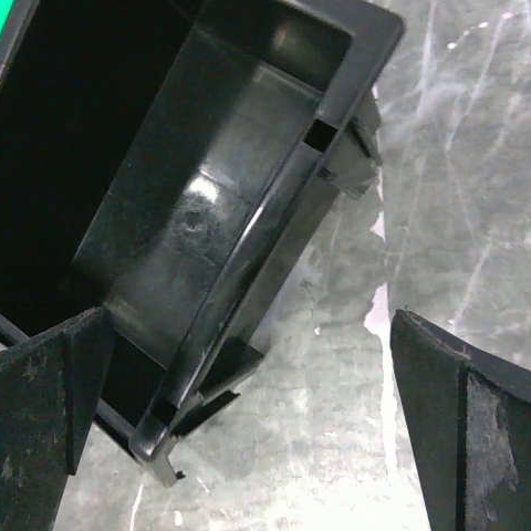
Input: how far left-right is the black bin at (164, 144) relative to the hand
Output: Left: 0.044 m.
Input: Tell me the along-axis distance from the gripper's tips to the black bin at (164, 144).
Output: About 0.107 m.
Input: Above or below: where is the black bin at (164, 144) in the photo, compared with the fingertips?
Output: Above.
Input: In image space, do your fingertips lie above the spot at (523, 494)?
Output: Yes.
